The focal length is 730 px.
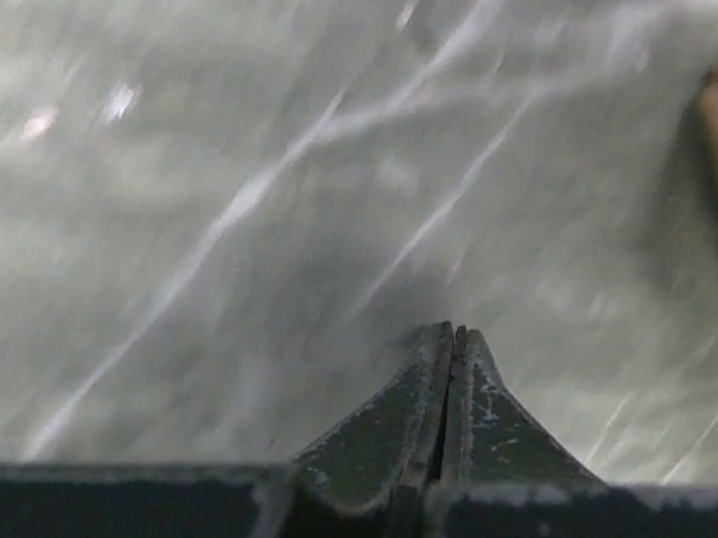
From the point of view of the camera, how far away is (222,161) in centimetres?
13.1

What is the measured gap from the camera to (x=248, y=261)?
0.453 ft

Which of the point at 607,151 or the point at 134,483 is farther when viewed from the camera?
the point at 607,151

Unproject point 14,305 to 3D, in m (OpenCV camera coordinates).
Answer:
(-0.055, 0.006, 0.131)

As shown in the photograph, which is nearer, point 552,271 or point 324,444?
point 324,444

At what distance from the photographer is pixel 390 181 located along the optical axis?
140mm

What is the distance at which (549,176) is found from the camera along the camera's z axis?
147 mm

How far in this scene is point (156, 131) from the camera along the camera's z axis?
0.417ft

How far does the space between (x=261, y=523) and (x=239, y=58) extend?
104 millimetres

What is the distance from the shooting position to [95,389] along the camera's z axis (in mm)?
140

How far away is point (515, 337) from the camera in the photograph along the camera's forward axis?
158 mm

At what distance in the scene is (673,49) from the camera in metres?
0.145

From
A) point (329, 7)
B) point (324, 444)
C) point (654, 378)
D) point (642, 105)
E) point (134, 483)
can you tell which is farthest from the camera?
point (654, 378)

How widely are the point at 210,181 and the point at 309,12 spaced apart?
0.033 m

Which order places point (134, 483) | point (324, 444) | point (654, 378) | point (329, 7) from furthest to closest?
point (654, 378) > point (329, 7) > point (324, 444) > point (134, 483)

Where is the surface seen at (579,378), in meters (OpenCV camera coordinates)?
(0.052, 0.026, 0.167)

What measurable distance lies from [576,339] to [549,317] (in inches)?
0.40

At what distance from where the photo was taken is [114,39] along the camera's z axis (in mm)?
121

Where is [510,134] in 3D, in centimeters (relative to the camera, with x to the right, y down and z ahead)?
(3.0, -2.7, 14.2)

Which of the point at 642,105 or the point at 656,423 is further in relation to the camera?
the point at 656,423

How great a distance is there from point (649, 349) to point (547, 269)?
0.039 metres

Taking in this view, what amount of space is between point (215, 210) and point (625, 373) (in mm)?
103

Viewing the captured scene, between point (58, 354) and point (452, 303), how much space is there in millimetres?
72
